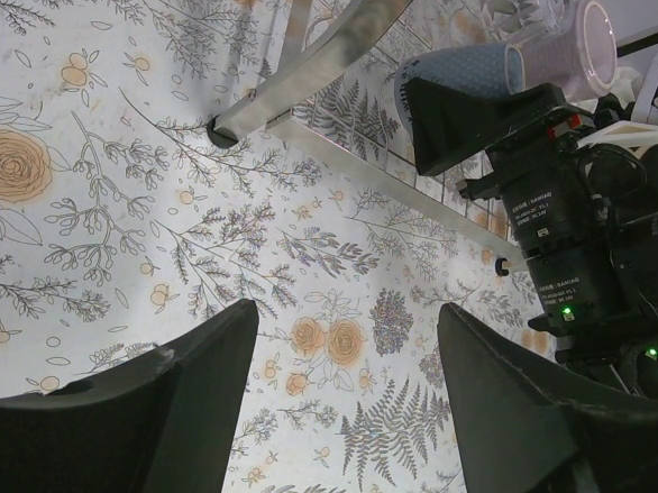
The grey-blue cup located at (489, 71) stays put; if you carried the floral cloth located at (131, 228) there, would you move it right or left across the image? right
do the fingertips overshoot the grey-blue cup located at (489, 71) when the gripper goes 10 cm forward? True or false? false
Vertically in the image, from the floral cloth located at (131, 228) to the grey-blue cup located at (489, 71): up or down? up
